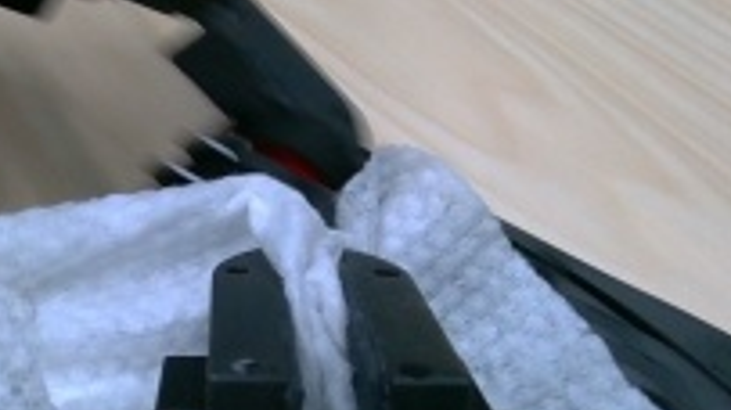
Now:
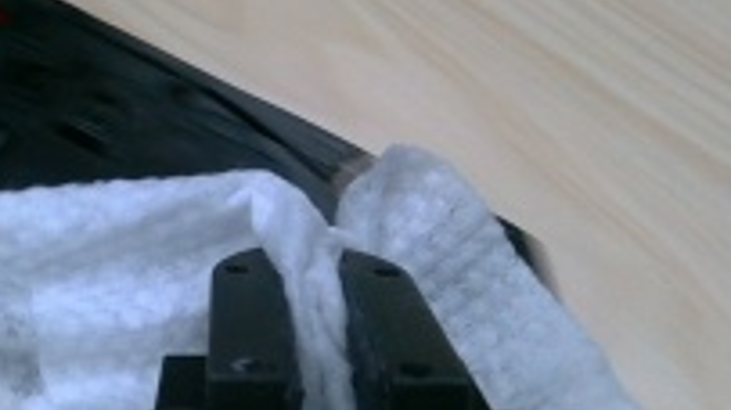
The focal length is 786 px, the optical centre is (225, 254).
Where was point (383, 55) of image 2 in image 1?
[684, 196]
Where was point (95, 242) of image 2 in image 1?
moved
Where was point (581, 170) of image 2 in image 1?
out of view
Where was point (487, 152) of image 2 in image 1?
out of view
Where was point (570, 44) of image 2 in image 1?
out of view
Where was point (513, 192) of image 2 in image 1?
out of view
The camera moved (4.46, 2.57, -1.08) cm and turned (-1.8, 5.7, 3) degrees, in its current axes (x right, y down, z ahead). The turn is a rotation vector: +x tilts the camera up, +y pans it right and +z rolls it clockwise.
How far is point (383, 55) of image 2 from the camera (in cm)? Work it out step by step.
Match in image 1: (684, 196)
Lens distortion: small
Corrected for the turn = (684, 196) rotated by (1.8, -5.7, -3) degrees = (582, 154)
Disparity in x = 582 - 383 = 199 px
Pixels from centre = 582 - 225 = 357 px
Depth = (focal length * move right - pixels from centre * move ahead) / disparity = (786 * 4.46 - 357 * (-1.08)) / 199 = (3505.56 - (-385.56)) / 199 = 3891.12 / 199 = 19.6 cm
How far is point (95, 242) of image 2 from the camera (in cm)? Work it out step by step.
Match in image 1: it moved, so can't triangulate
Depth by eye: about 8.5 cm
